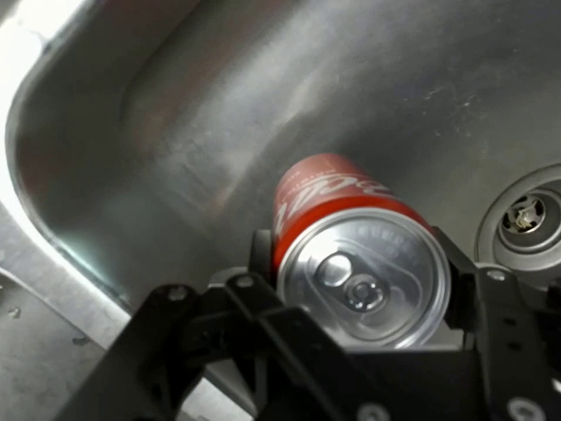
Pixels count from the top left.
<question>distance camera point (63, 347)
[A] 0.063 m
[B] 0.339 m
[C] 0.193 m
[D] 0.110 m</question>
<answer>B</answer>
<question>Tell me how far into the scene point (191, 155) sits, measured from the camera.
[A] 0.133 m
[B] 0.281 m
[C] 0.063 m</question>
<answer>B</answer>
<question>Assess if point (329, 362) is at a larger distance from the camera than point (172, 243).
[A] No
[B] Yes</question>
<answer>A</answer>
